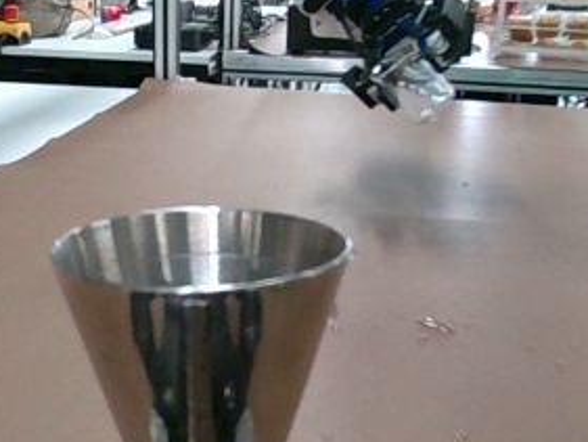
distance from camera to the spot at pixel 312,99 (meters) ... 1.47
camera range to the tiny hourglass-shaped metal measure at 201,367 (meters) ... 0.12
the spot at pixel 44,93 z-depth (meters) ... 1.46
distance from camera to the spot at pixel 394,147 (meters) ... 1.12
the spot at pixel 264,394 z distance from camera (meters) ... 0.12
more remote of the spot at pixel 9,36 and the spot at pixel 258,112 ... spot at pixel 9,36
